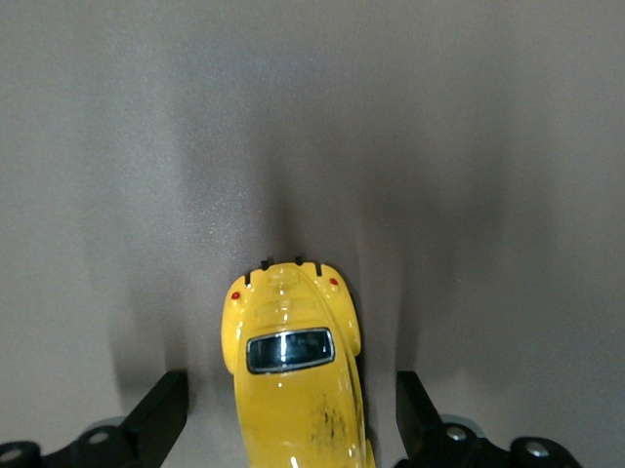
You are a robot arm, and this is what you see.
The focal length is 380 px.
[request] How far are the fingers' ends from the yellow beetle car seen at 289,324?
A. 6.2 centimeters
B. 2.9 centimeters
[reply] A. 6.2 centimeters
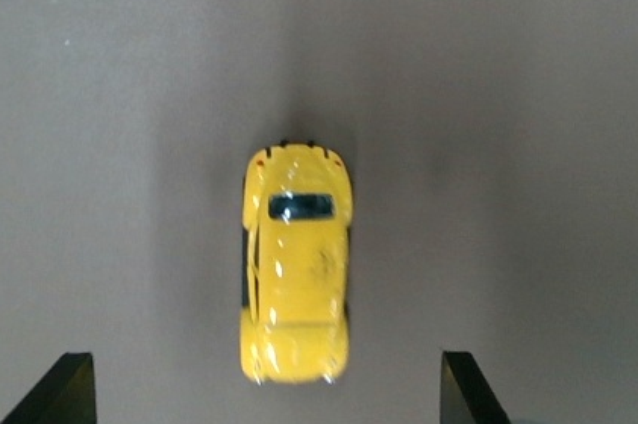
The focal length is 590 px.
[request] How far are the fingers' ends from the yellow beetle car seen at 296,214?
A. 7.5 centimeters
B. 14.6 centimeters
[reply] A. 7.5 centimeters
